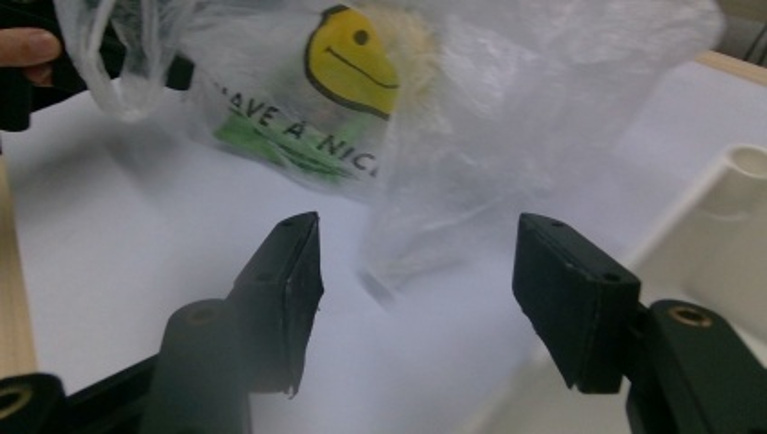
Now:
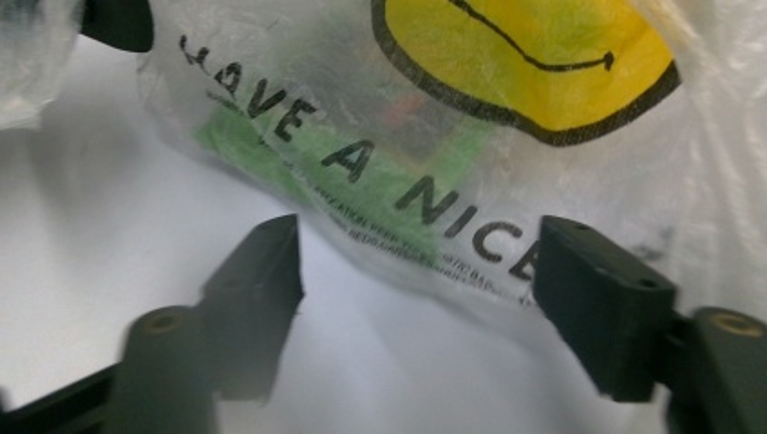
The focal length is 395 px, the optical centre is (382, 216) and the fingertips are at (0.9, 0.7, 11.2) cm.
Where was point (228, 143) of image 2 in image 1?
[235, 134]
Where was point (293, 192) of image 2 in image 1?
[271, 158]
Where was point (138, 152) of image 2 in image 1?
[175, 146]
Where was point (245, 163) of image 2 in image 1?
[243, 144]
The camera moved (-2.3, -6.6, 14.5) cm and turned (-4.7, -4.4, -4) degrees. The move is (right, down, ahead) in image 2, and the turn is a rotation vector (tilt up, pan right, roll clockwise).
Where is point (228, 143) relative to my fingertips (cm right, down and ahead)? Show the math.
In image 1: (235, 134)
Lens distortion: small
Without the rotation = (235, 134) rotated by (4.7, 4.4, 4) degrees = (273, 93)
Disparity in y = 93 - 143 = -50 px
Pixels from centre = 93 - 216 = -123 px
Depth = (focal length * move down - pixels from centre * move ahead) / disparity = (395 * (-6.6) - (-123) * 14.5) / (-50) = (-2607 - (-1783.5)) / (-50) = -823.5 / (-50) = 16.5 cm
Right of the camera = (x - centre x) * depth / focal length = (228 - 382) * 16.5 / 395 = -6.4 cm
Down from the camera = (y - centre y) * depth / focal length = (143 - 216) * 16.5 / 395 = -3.0 cm
From the fingertips = (right, down, depth) - fingertips = (-6.4, -3.0, 16.5) - (0.9, 0.7, 11.2) = (-7.3, -3.7, 5.3) cm
Is that point where the fingertips would close? no
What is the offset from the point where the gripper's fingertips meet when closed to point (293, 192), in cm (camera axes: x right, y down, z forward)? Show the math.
In image 1: (271, 158)
Lens distortion: small
Without the rotation = (271, 158) rotated by (4.7, 4.4, 4) degrees = (307, 119)
Disparity in y = 119 - 192 = -73 px
Pixels from centre = 119 - 216 = -97 px
Depth = (focal length * move down - pixels from centre * move ahead) / disparity = (395 * (-6.6) - (-97) * 14.5) / (-73) = (-2607 - (-1406.5)) / (-73) = -1200.5 / (-73) = 16.4 cm
Right of the camera = (x - centre x) * depth / focal length = (293 - 382) * 16.4 / 395 = -3.7 cm
Down from the camera = (y - centre y) * depth / focal length = (192 - 216) * 16.4 / 395 = -1.0 cm
From the fingertips = (right, down, depth) - fingertips = (-3.7, -1.0, 16.4) - (0.9, 0.7, 11.2) = (-4.6, -1.7, 5.2) cm
Is that point where the fingertips would close? no
